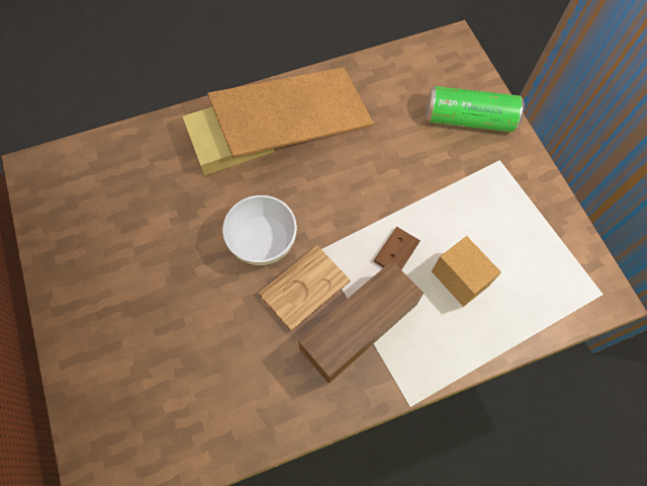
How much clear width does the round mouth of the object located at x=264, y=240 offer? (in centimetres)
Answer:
9.2 centimetres
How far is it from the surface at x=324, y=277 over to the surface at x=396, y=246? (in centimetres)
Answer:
10.9 centimetres
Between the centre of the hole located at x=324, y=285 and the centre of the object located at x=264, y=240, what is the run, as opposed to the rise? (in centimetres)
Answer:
11.0 centimetres
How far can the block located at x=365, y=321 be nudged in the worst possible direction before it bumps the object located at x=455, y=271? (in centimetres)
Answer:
4.6 centimetres
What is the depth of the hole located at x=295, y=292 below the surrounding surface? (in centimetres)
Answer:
0.5 centimetres
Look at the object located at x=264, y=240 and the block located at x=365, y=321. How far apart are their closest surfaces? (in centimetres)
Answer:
10.1 centimetres
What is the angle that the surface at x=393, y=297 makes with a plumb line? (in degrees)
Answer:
90°
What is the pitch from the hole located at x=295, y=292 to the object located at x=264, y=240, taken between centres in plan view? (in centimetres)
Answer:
9.2 centimetres
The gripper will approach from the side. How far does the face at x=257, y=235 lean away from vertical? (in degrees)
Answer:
90°
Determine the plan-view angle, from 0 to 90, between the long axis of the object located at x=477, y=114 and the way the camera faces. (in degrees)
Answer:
84°
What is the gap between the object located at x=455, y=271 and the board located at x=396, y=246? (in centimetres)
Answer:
3.4 centimetres
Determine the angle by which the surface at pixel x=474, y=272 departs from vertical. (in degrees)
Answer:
90°
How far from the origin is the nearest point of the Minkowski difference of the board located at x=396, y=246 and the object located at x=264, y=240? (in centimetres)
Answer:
11.0 centimetres
